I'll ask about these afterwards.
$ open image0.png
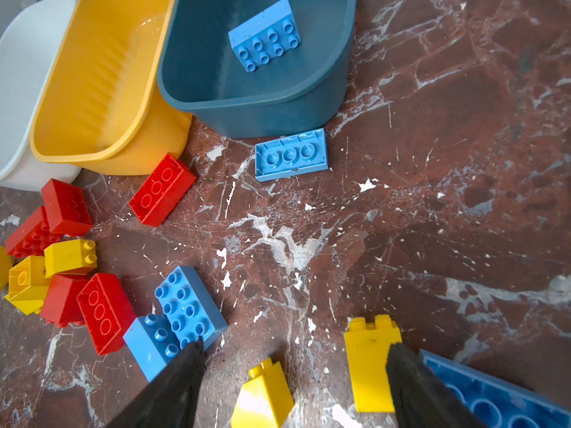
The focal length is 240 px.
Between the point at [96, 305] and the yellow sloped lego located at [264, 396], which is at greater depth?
point at [96, 305]
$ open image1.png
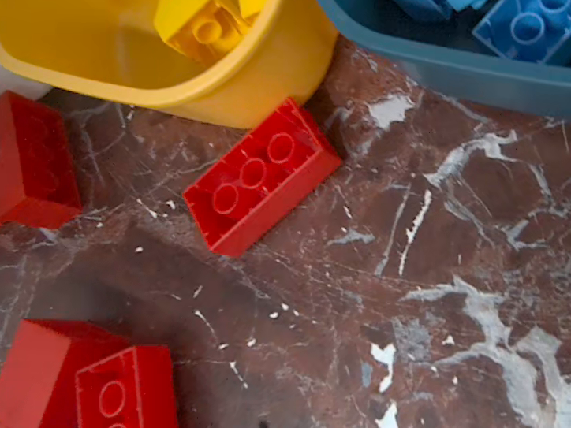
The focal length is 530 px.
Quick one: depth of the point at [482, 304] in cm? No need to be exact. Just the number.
20
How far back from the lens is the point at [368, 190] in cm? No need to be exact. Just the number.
24
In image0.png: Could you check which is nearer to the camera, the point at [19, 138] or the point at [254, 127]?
point at [254, 127]
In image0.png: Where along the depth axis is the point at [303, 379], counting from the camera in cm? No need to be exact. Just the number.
17
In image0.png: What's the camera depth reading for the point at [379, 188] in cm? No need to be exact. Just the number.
19
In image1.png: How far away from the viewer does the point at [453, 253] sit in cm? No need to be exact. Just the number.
21
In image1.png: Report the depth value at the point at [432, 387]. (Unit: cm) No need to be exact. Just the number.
21
